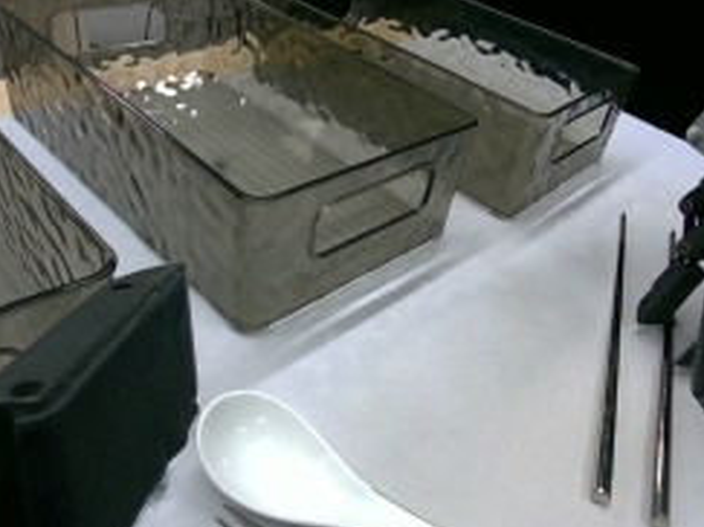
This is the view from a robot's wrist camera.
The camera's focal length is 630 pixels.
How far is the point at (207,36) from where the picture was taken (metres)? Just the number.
0.483
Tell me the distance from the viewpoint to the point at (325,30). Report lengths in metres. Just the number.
0.444
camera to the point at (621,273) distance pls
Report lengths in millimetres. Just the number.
370
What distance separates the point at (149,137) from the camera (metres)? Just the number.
0.286
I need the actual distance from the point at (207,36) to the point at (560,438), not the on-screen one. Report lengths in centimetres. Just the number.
38.5
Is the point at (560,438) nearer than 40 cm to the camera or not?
Yes
